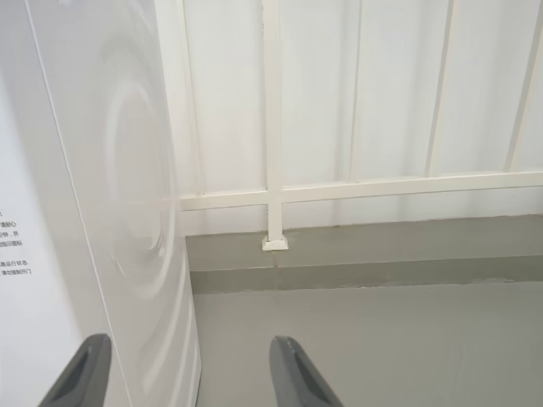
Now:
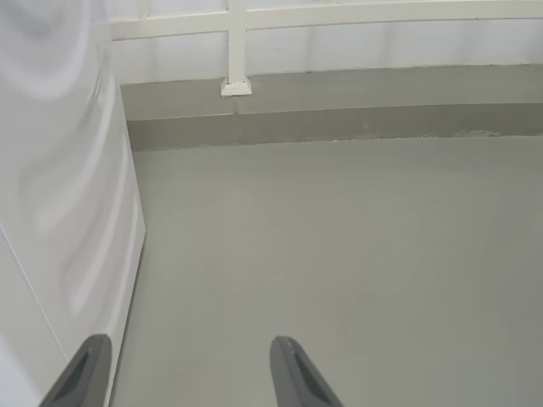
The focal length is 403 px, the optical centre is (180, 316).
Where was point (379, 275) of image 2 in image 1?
out of view
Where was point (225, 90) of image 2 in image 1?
[265, 246]
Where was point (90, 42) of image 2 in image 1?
[173, 244]
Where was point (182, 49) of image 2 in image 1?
[230, 214]
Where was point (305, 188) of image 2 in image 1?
[340, 329]
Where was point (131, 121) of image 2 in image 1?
[193, 272]
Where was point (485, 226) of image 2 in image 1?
[507, 367]
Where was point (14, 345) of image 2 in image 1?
out of view
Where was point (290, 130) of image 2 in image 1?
[324, 278]
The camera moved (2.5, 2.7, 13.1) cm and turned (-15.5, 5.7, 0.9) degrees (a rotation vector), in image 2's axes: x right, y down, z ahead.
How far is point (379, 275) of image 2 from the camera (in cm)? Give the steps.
Same point in image 1: out of view, so can't triangulate
Estimated depth ≈ 61.0 cm
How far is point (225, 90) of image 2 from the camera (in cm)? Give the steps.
Same point in image 1: (265, 246)
Lens distortion: small
With the camera's turn undone = (265, 246) rotated by (15.5, -5.7, -0.9) degrees = (227, 126)
Disparity in y = 126 − 90 = 36 px
Pixels from centre = 126 − 316 = -190 px
Depth = (focal length × move down − pixels from centre × move ahead) / disparity = (403 × 2.7 − (-190) × 13.1) / 36 = (1088.1 − (-2489)) / 36 = 3577.1 / 36 = 99.4 cm
